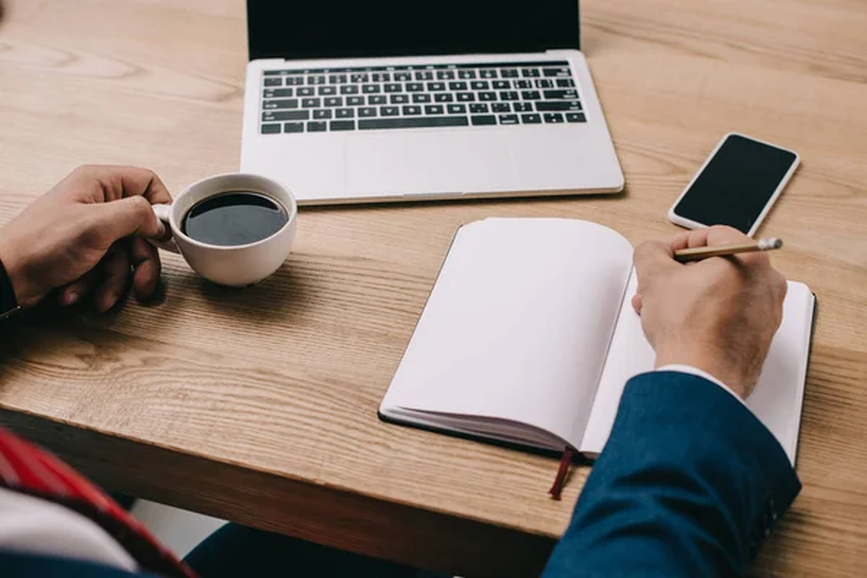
I'm wondering how far the white ceramic cup near (x=239, y=255) is from the laptop key near (x=412, y=123). Use a full sentence.
Answer:
Measured point to point, the laptop key near (x=412, y=123) and the white ceramic cup near (x=239, y=255) are 23.6 cm apart.
Tell me the width of the white ceramic cup near (x=239, y=255) in the real world. Use a full sentence.
Answer:
To grasp the white ceramic cup near (x=239, y=255), the gripper must open about 9.9 cm.
how long the laptop keyboard near (x=419, y=96) is? Use a full sentence.
Answer:
End to end, the laptop keyboard near (x=419, y=96) spans about 27.0 cm.
Say the depth of the laptop keyboard near (x=419, y=96). Use a full sentence.
Answer:
The camera sees the laptop keyboard near (x=419, y=96) at a depth of 105.9 cm.
How wide should I open the fingers to get around the smartphone near (x=736, y=185)? Use a full sentence.
Answer:
A grasp on the smartphone near (x=736, y=185) requires a jaw opening of about 7.0 cm.
What is the length of the open notebook near (x=554, y=340) at its widest or tallest, whichever is longer? Use a full sentence.
Answer:
The longest visible dimension of the open notebook near (x=554, y=340) is 27.1 cm.
Tell me how long the laptop key near (x=412, y=123) is, end to end. Use a full sentence.
Answer:
The actual length of the laptop key near (x=412, y=123) is close to 9.1 cm.
Tell me how far into the scene the white ceramic cup near (x=239, y=255) sits, measured from the camera. Use a full sentence.
Answer:
The distance from the camera to the white ceramic cup near (x=239, y=255) is 86.5 cm.
